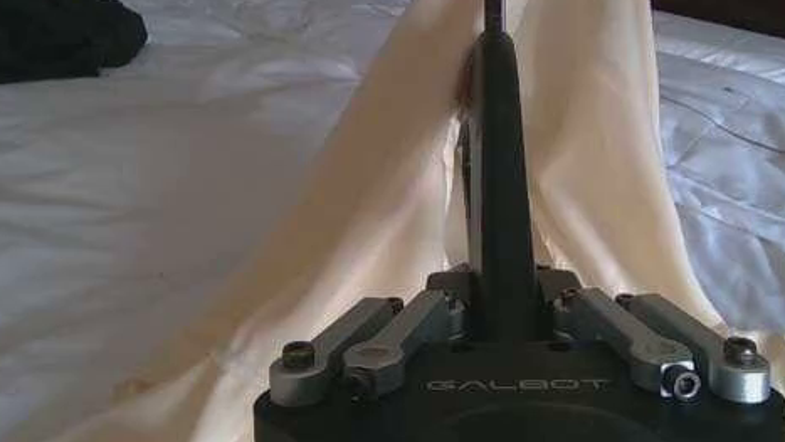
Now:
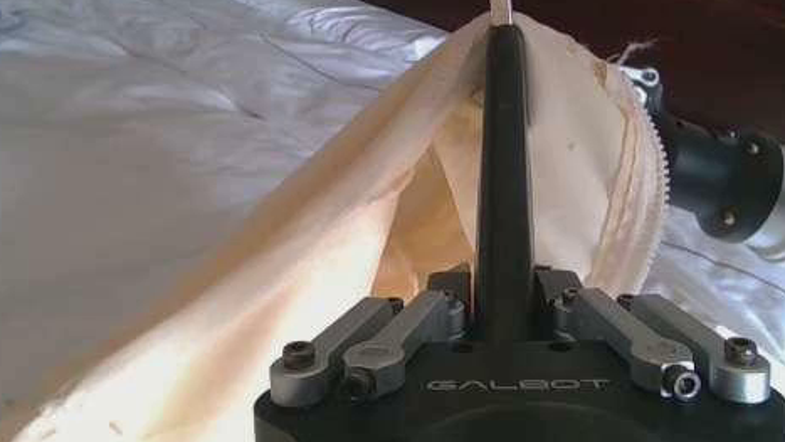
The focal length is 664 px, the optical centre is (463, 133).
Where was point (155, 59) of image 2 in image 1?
[272, 39]
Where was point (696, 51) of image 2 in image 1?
out of view
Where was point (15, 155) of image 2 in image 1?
[173, 136]
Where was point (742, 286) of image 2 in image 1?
out of view
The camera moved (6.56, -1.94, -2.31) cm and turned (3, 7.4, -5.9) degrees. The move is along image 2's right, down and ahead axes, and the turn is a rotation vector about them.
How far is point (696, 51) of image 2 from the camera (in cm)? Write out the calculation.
Match in image 1: out of view, so can't triangulate
Depth ≈ 168.7 cm
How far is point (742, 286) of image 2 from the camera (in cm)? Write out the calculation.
Match in image 1: out of view, so can't triangulate
Depth ≈ 77.4 cm
